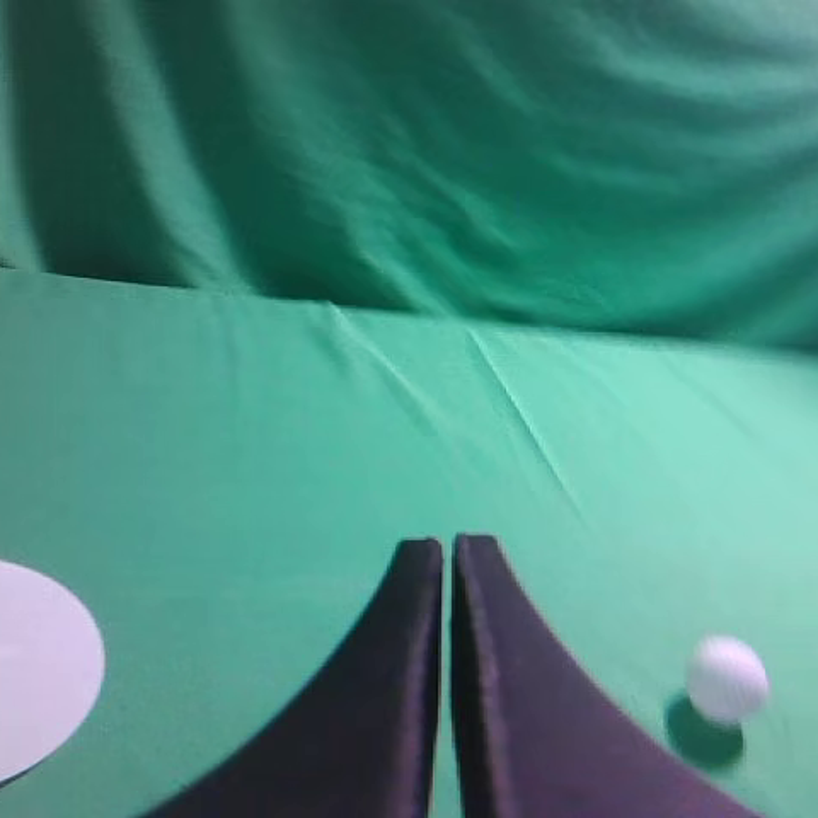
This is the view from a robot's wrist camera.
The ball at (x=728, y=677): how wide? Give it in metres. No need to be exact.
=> roughly 0.04 m
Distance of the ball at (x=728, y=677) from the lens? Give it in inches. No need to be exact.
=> roughly 16 in
